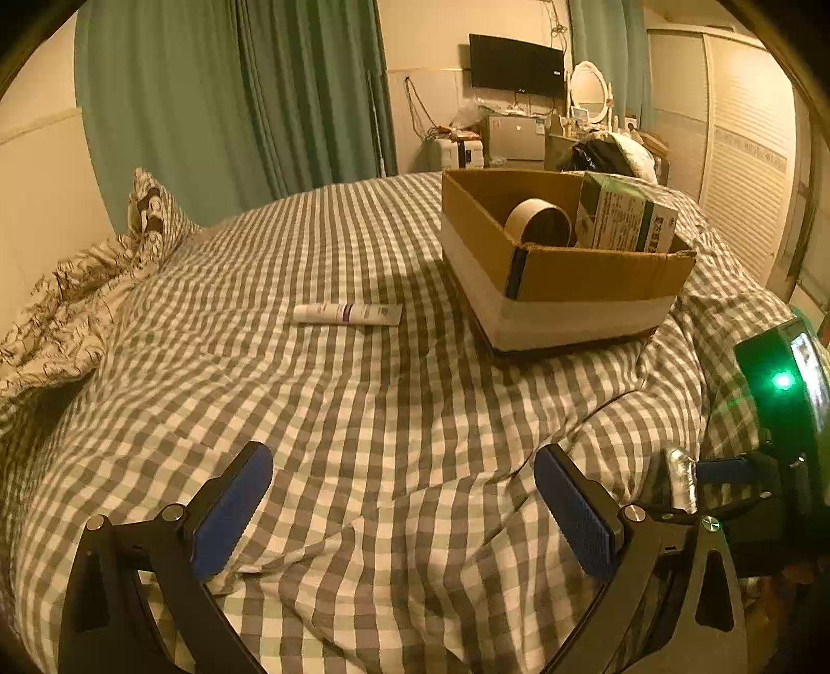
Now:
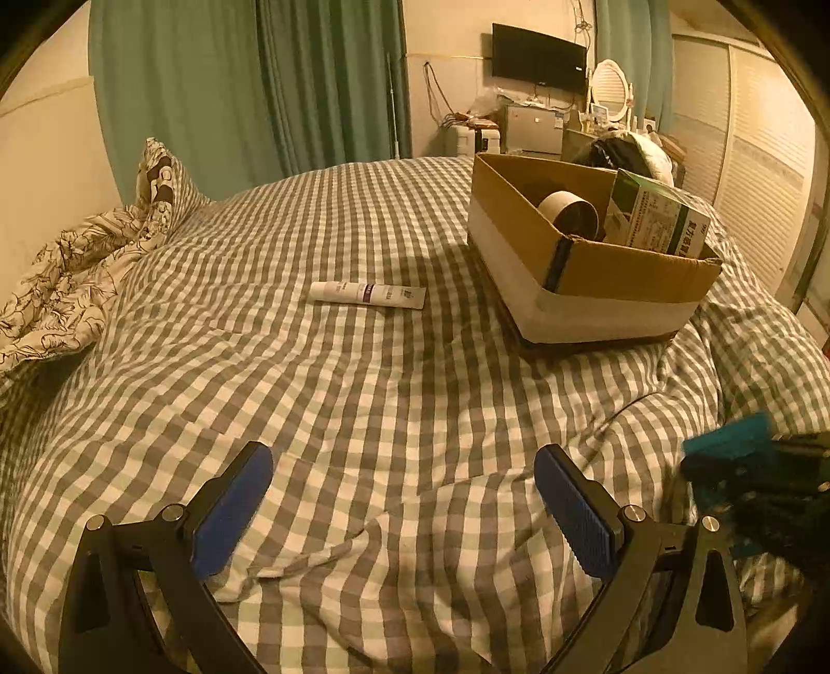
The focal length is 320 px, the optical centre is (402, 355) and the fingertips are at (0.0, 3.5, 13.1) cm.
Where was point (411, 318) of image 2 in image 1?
[389, 335]
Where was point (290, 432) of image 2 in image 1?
[273, 446]
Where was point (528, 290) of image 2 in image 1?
[493, 300]
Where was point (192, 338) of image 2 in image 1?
[184, 363]
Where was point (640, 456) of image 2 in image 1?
[612, 457]
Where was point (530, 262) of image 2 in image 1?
[492, 273]
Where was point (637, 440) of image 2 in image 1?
[610, 441]
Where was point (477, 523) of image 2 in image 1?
[448, 525]
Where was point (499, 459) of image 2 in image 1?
[471, 464]
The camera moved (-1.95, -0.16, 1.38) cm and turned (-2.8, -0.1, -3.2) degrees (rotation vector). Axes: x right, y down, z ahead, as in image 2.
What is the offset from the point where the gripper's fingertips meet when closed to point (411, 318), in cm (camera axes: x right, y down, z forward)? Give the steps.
Match in image 1: (389, 335)
Lens distortion: small
Corrected for the turn = (389, 335) rotated by (2.8, 0.1, 3.2) degrees = (391, 319)
Disparity in x = 391 - 411 = -20 px
Pixels from centre = 391 - 402 = -11 px
Depth = (focal length · move right - pixels from centre · move ahead) / disparity = (320 · (-1.95) - (-11) · 1.38) / (-20) = (-624 - (-15.18)) / (-20) = -608.82 / (-20) = 30.4 cm
Right of the camera = (x - centre x) · depth / focal length = (411 - 402) · 30.4 / 320 = 0.9 cm
Down from the camera = (y - centre y) · depth / focal length = (318 - 355) · 30.4 / 320 = -3.5 cm
Offset = (right, down, depth) - fingertips = (0.9, -3.5, 30.4) - (0.0, 3.5, 13.1) = (0.9, -7.0, 17.3) cm
Between the fingers? no
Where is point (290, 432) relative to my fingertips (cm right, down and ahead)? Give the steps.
Match in image 1: (273, 446)
Lens distortion: too large to triangulate
Depth ≈ 18.9 cm
Right of the camera ≈ -7.1 cm
Down from the camera ≈ 4.9 cm
Offset = (right, down, depth) - fingertips = (-7.1, 4.9, 18.9) - (0.0, 3.5, 13.1) = (-7.1, 1.4, 5.8) cm
Between the fingers? no
